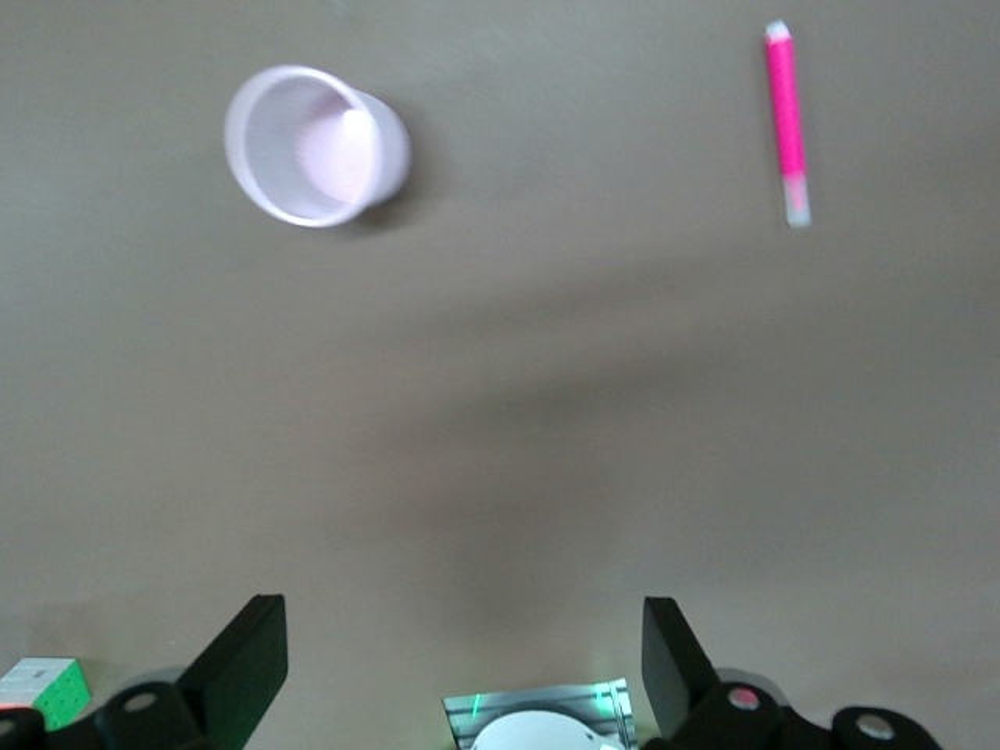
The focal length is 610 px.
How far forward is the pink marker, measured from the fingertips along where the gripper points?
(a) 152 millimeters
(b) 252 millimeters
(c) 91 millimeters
(b)
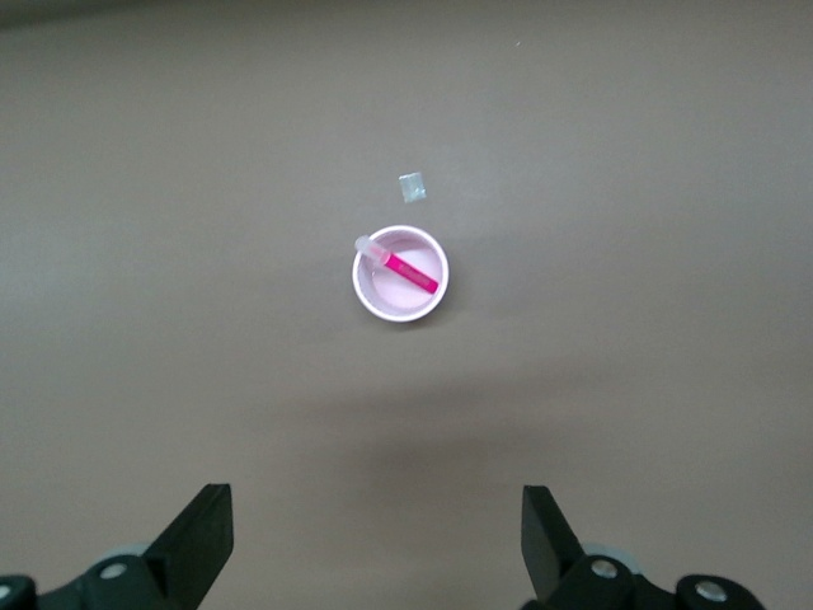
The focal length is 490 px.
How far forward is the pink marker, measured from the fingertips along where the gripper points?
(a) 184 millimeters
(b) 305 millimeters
(b)
